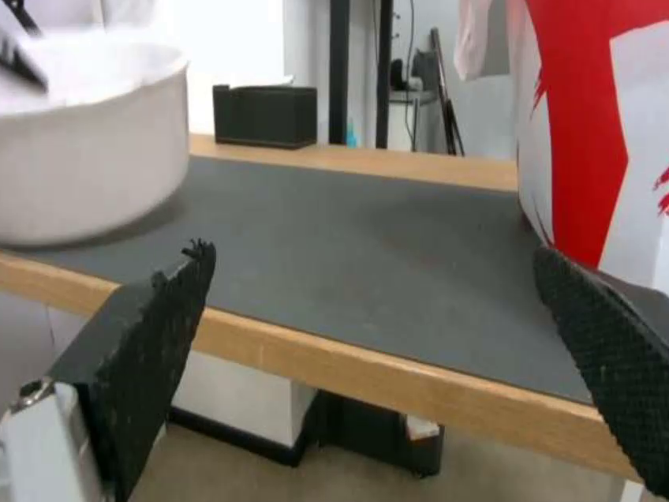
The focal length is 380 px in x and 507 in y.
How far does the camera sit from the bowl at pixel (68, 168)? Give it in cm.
34.2 cm.

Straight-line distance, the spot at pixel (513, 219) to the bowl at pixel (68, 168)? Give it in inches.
It's about 17.3 in.

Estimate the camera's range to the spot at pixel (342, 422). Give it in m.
1.297 m or so.

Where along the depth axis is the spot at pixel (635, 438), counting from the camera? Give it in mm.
81 mm from the camera.

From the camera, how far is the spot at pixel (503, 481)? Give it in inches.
The spot at pixel (503, 481) sits about 47.8 in away.

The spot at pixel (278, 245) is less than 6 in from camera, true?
no

